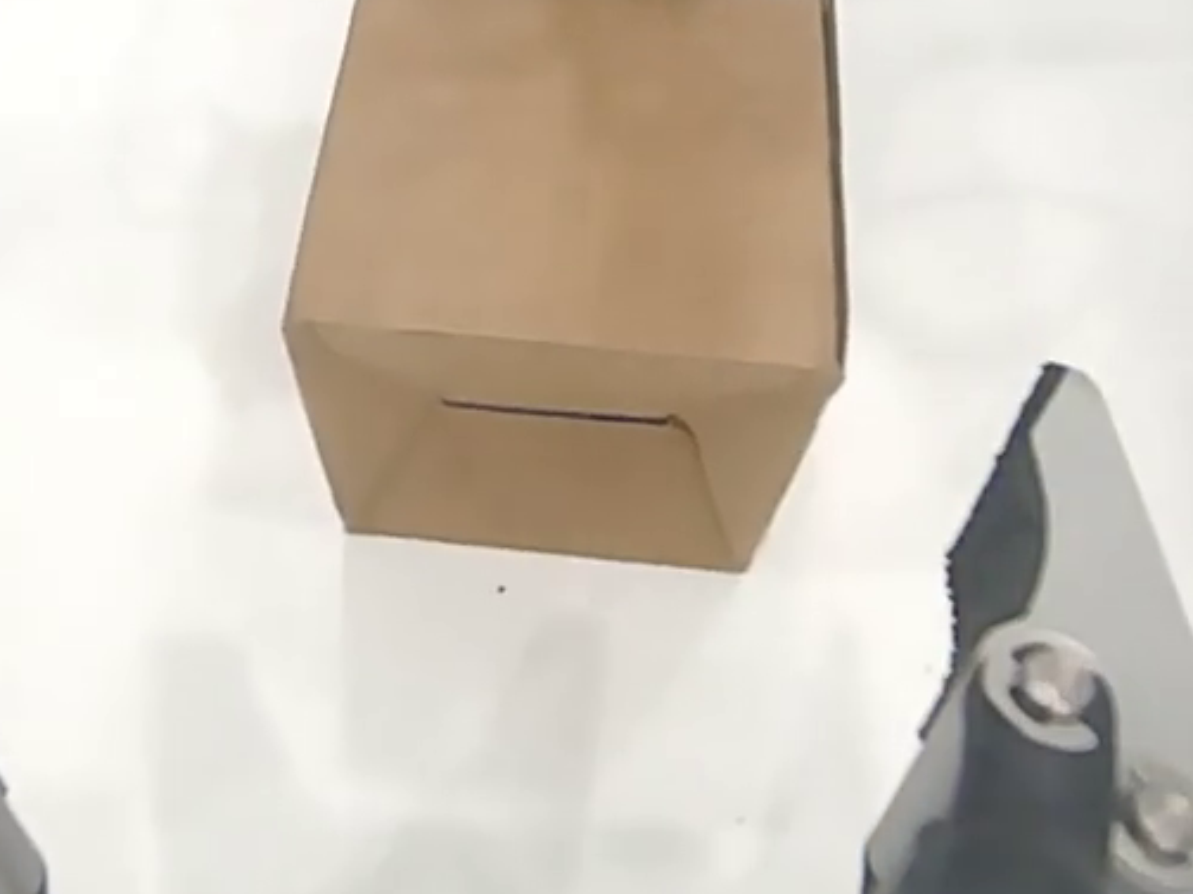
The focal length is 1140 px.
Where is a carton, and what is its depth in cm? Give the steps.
Position in the image: (579, 240)
Edges: (304, 221), (842, 243)
Span in the image = √((842 − 304)² + (243 − 221)²) = 538 px
True span ≈ 8.0 cm
Depth = focal length × true span ÷ span in the image = 1140 × 8.0 ÷ 538 = 17.0 cm
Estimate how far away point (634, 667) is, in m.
0.213
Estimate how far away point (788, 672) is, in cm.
21.1
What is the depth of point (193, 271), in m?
0.266
